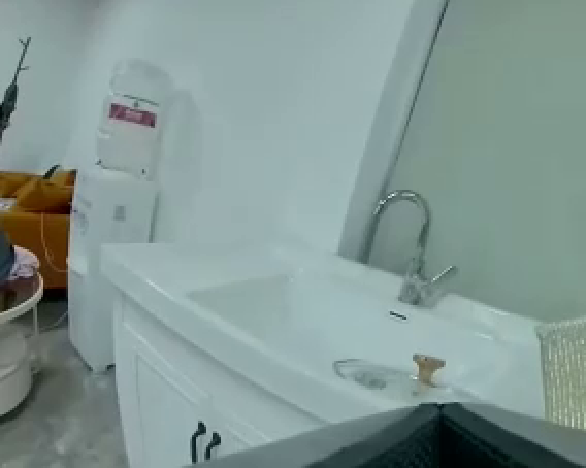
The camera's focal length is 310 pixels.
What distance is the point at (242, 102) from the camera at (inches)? Roughly 48.6 in from the viewpoint.
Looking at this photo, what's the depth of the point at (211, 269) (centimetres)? Somewhere near 71.9 cm.
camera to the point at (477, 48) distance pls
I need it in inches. About 32.0 in from the camera.
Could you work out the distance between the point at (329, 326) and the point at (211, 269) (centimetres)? About 30.2 cm apart.
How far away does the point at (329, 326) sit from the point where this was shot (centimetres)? That's 76.0 cm.
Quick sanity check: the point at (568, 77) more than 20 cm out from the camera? Yep
